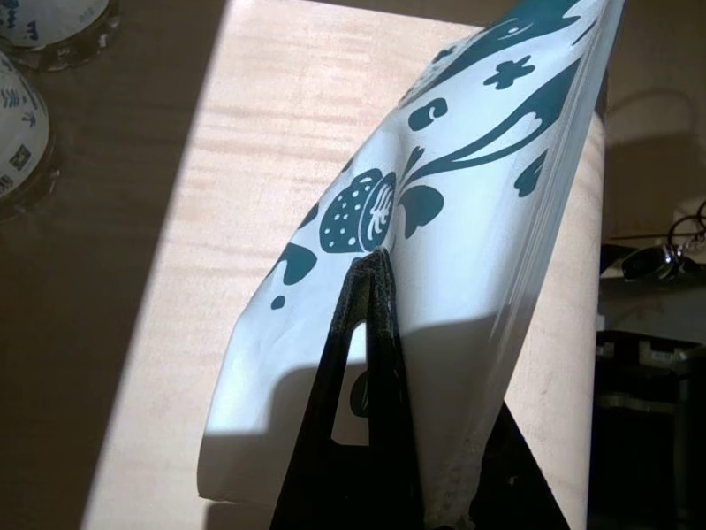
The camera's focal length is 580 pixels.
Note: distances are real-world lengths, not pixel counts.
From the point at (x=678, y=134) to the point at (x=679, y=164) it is 0.07 metres.
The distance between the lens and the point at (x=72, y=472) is 0.23 metres.
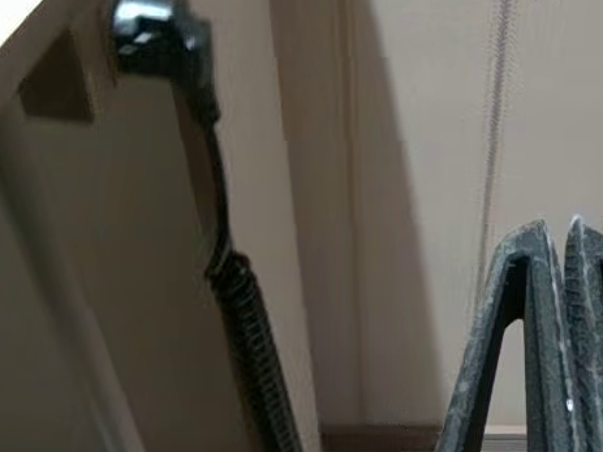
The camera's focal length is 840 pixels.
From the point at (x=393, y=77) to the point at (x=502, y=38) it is 0.09 metres.
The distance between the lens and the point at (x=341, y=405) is 0.99 metres.
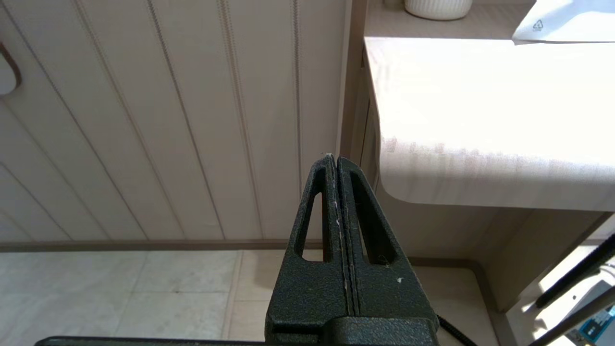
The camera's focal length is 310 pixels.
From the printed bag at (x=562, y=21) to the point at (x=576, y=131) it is 0.21 metres.
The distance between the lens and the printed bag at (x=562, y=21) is 0.37 metres.
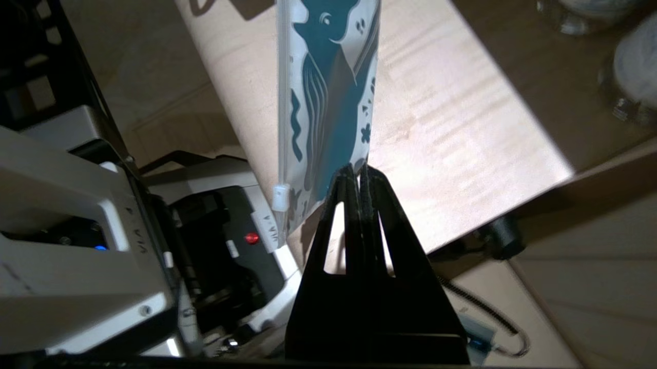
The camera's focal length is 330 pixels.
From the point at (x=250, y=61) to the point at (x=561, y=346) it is 1.08 metres.
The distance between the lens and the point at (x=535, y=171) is 0.24 metres.
